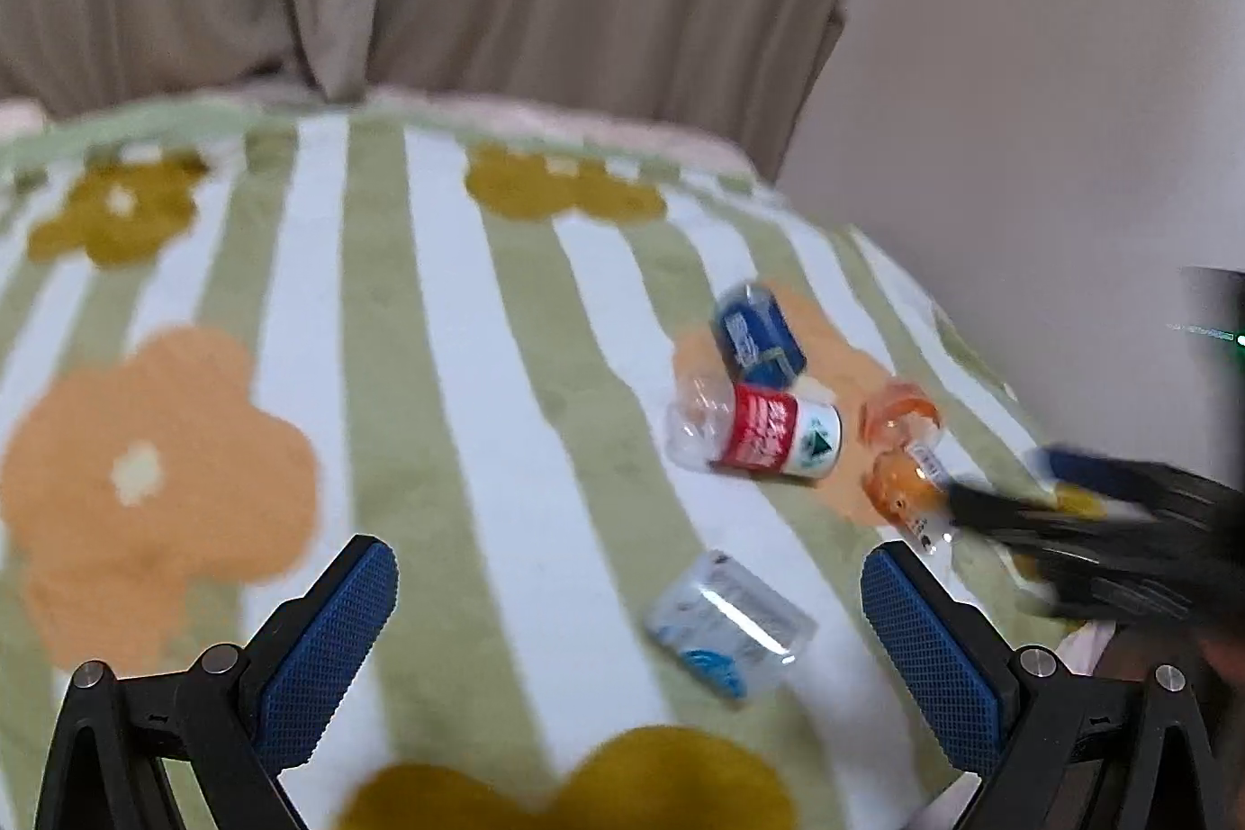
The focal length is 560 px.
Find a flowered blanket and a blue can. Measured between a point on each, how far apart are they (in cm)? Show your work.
Flowered blanket: at (209, 344), depth: about 34.1 cm
Blue can: at (759, 348), depth: about 47.2 cm
Offset in the image plane: about 44.0 cm
Depth offset = 47.2 - 34.1 = 13.1 cm
Distance = sqrt(offset in the image plane^2 + depth offset^2) = sqrt(44.0^2 + 13.1^2) = 45.9 cm
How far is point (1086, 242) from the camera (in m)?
0.599
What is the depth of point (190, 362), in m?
0.322
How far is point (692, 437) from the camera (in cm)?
40.3
